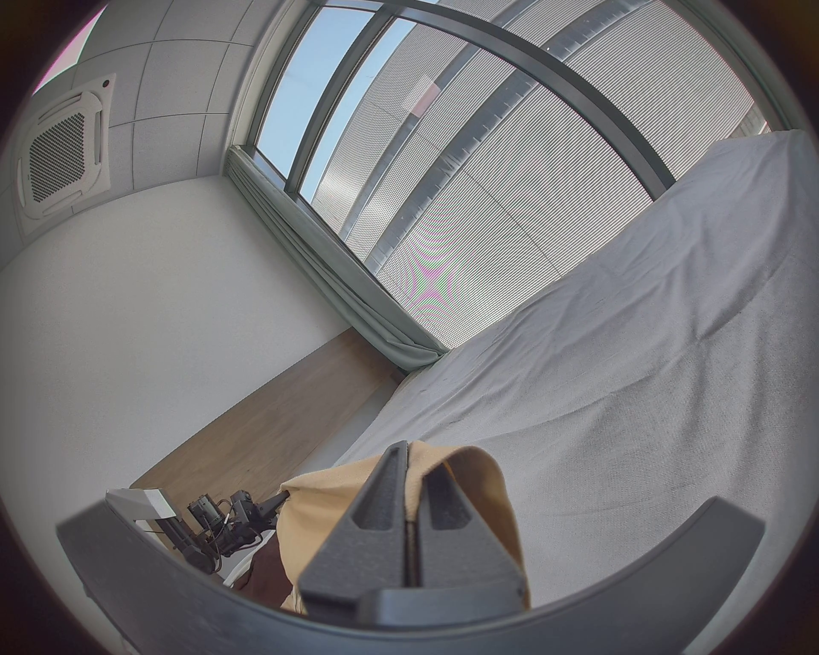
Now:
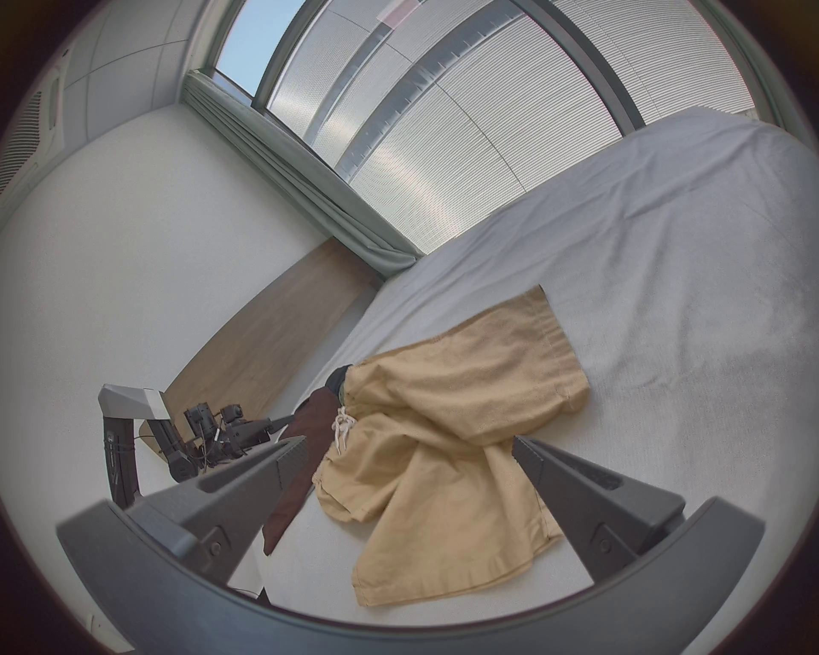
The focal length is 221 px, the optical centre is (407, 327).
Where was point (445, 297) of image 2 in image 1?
[456, 431]
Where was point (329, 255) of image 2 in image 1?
[348, 345]
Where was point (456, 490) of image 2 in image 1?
out of view
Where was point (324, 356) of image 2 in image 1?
[330, 457]
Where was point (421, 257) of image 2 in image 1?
[444, 354]
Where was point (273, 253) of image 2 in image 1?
[291, 340]
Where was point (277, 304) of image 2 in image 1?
[287, 395]
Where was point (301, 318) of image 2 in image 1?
[310, 413]
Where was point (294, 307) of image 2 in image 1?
[305, 400]
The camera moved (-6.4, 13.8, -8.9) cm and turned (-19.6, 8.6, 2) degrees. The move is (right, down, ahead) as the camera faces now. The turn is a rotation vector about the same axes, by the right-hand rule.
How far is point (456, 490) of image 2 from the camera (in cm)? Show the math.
Same point in image 1: out of view, so can't triangulate
Depth by eye ≈ 19.4 cm
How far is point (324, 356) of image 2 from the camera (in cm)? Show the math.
Same point in image 1: (330, 457)
Lens distortion: too large to triangulate
Depth by eye ≈ 107.2 cm
